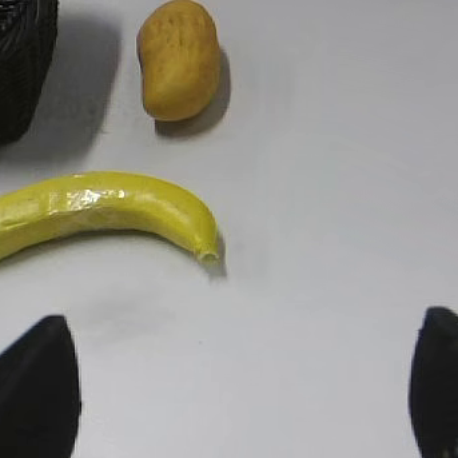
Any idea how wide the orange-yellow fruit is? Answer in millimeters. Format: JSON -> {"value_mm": 55}
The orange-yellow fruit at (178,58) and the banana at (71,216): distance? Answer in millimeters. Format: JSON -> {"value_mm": 130}
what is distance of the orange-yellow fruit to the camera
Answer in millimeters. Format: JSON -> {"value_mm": 427}
